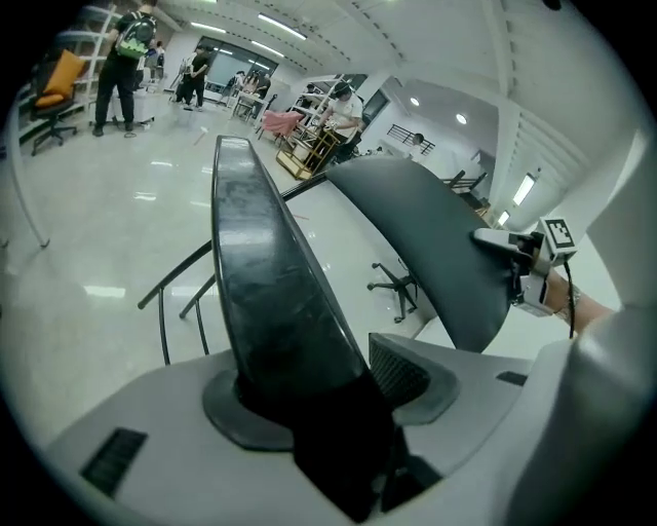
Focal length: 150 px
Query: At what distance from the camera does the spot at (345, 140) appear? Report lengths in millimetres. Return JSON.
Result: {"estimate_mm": 2031}
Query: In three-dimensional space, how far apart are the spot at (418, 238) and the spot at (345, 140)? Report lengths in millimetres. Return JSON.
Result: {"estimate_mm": 2557}
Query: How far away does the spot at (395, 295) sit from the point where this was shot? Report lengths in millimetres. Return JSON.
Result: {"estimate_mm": 1593}
